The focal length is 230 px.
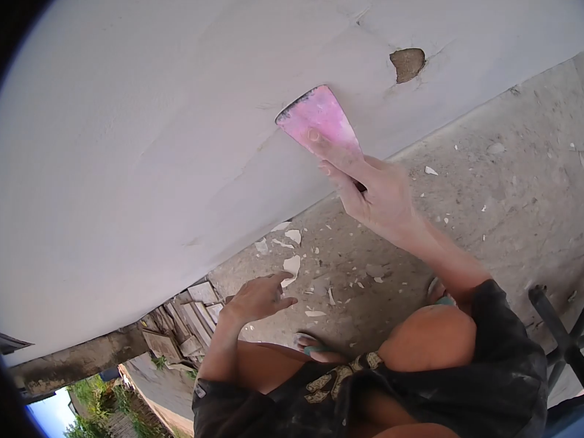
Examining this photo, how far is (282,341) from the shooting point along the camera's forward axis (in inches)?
27.78

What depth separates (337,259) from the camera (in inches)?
22.62

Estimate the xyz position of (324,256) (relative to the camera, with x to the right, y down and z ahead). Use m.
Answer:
(0.084, 0.101, 0.594)

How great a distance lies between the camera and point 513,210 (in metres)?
0.339

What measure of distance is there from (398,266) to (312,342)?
14.18 inches

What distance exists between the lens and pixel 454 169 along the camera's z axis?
1.347 feet

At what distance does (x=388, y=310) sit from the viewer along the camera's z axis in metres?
0.531

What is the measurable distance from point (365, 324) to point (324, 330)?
0.130 m

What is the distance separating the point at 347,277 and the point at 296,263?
0.151m

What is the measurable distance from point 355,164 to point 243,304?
0.277 metres

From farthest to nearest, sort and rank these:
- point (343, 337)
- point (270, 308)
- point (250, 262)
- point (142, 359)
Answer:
point (142, 359) > point (250, 262) > point (343, 337) > point (270, 308)

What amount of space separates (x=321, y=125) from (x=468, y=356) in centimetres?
26.7

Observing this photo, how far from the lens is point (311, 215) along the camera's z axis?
1.958 ft

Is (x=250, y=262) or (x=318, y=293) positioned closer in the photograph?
(x=318, y=293)

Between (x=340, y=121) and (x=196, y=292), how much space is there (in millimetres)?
942

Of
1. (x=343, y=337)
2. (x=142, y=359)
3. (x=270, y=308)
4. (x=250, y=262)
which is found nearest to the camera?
(x=270, y=308)

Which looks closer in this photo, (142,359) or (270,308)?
(270,308)

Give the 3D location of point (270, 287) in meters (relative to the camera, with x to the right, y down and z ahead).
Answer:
(-0.039, 0.119, 0.381)

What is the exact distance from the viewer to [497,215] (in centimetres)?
36.5

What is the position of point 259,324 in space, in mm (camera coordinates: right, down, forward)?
(-128, 381, 752)

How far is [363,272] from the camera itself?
54.6 centimetres

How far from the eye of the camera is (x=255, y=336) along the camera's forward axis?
77.5cm
